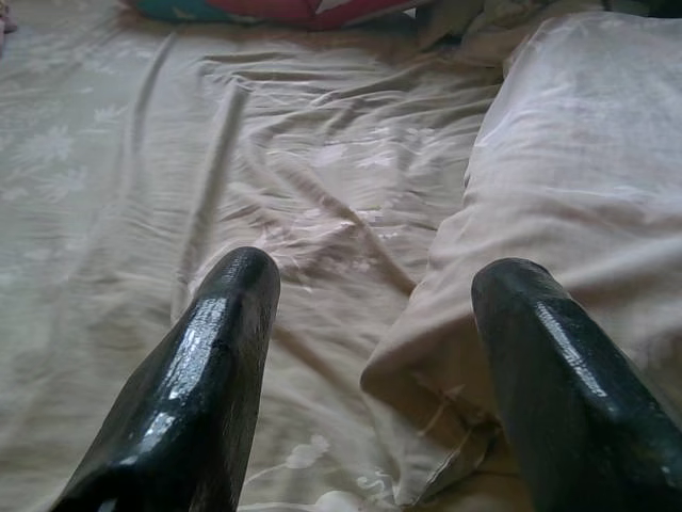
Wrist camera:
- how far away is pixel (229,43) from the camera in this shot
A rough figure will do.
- Estimated at 77 centimetres.
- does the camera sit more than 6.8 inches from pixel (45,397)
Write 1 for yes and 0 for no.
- 1
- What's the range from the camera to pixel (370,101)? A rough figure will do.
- I'd estimate 60 centimetres.
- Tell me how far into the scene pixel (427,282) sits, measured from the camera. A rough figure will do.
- Depth: 31 centimetres.
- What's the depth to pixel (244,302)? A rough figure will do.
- 8 centimetres or so.
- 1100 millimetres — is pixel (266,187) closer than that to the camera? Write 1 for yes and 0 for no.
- 1
